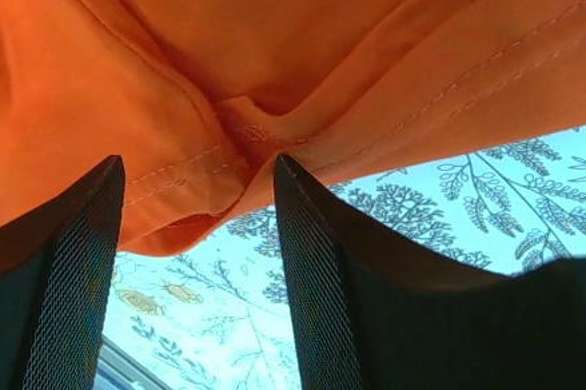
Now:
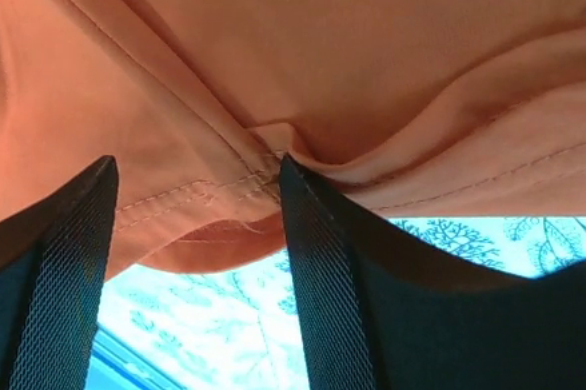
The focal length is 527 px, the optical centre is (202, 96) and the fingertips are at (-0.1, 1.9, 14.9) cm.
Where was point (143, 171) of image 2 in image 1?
[130, 156]
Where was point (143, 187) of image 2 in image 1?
[130, 172]
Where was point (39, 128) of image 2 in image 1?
[38, 120]
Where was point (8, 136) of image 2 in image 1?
[12, 130]
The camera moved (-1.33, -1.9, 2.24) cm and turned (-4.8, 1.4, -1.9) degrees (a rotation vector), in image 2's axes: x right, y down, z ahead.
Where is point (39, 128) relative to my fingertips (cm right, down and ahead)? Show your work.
In image 1: (38, 120)
Lens distortion: small
With the camera's turn undone = (38, 120) rotated by (4.8, -1.4, 1.9) degrees = (24, 70)
Shift in y = 70 - 128 = -58 px
Pixels from centre = 70 - 96 = -26 px
Depth = (focal length * move down - pixels from centre * move ahead) / shift = (527 * (-1.9) - (-26) * 2.24) / (-58) = (-1001.3 - (-58.24)) / (-58) = -943.06 / (-58) = 16.3 cm
Right of the camera = (x - centre x) * depth / focal length = (39 - 202) * 16.3 / 527 = -5.0 cm
Down from the camera = (y - centre y) * depth / focal length = (128 - 96) * 16.3 / 527 = 1.0 cm
From the fingertips = (right, down, depth) - fingertips = (-5.0, 1.0, 16.3) - (-0.1, 1.9, 14.9) = (-4.9, -0.9, 1.4) cm
Would the fingertips close on that exact spot? no
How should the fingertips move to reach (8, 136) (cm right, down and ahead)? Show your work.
In image 1: (12, 130)
Lens distortion: small
With the camera's turn undone = (12, 130) rotated by (4.8, -1.4, 1.9) degrees = (-3, 79)
Shift in y = 79 - 136 = -57 px
Pixels from centre = 79 - 96 = -17 px
Depth = (focal length * move down - pixels from centre * move ahead) / shift = (527 * (-1.9) - (-17) * 2.24) / (-57) = (-1001.3 - (-38.08)) / (-57) = -963.22 / (-57) = 16.9 cm
Right of the camera = (x - centre x) * depth / focal length = (8 - 202) * 16.9 / 527 = -6.2 cm
Down from the camera = (y - centre y) * depth / focal length = (136 - 96) * 16.9 / 527 = 1.3 cm
From the fingertips = (right, down, depth) - fingertips = (-6.2, 1.3, 16.9) - (-0.1, 1.9, 14.9) = (-6.1, -0.6, 2.0) cm
Would the fingertips close on that exact spot? no
